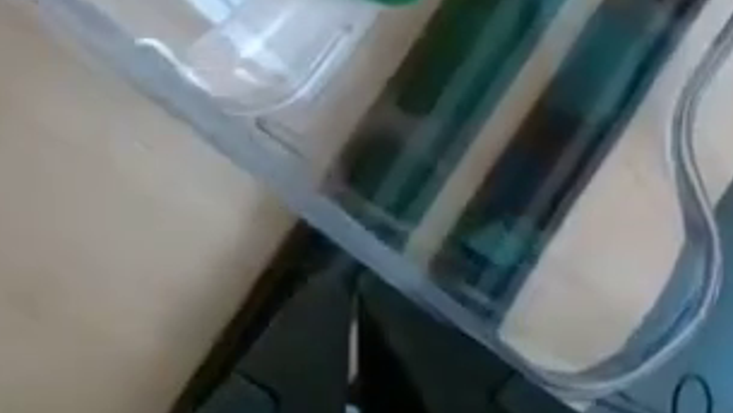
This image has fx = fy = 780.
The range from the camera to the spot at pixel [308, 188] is 21.5 centimetres.
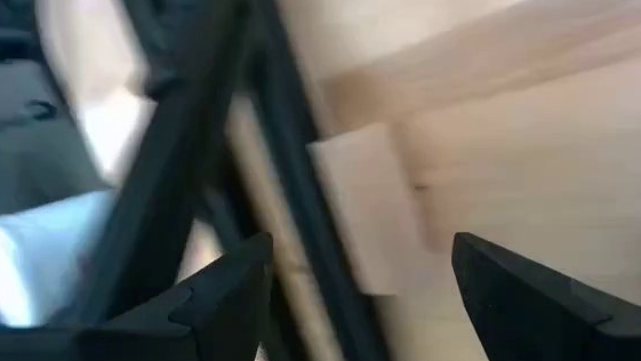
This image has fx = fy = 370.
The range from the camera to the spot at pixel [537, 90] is 12.3 centimetres.
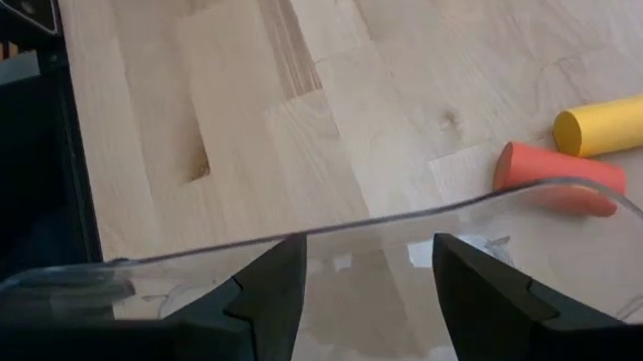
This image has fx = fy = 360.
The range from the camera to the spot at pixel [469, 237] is 22.0 centimetres.
